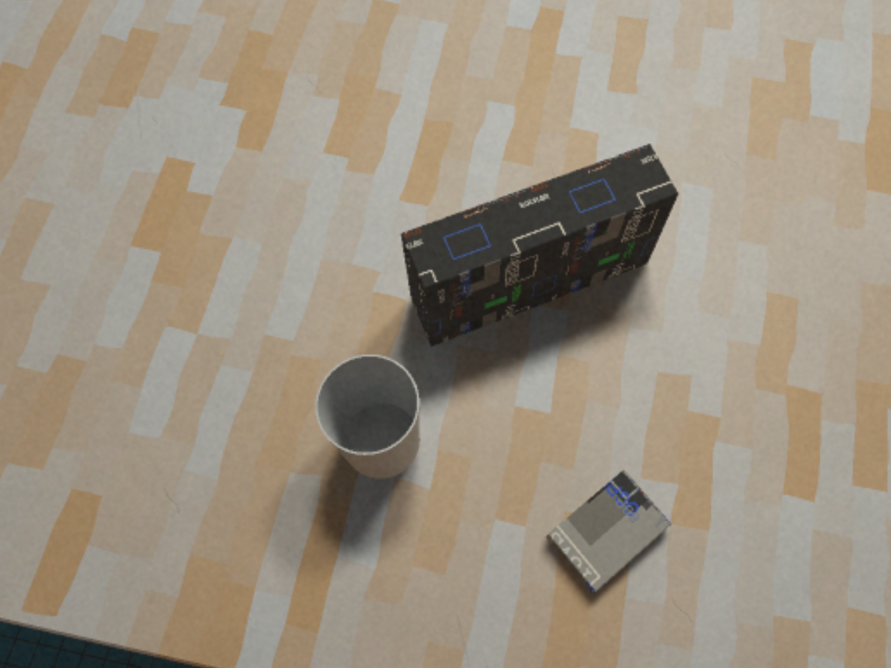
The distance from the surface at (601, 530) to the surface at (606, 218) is 8.2 inches.
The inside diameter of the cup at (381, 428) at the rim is 2.4 inches.
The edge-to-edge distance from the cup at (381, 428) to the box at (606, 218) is 1.8 inches.
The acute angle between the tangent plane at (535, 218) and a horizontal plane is 0°.
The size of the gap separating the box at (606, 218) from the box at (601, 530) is 5.5 inches.
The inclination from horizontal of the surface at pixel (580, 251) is 90°.
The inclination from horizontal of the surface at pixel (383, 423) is 0°.
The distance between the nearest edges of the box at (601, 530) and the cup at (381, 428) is 4.2 inches.
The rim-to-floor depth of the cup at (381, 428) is 3.7 inches.
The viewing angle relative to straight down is 20°.
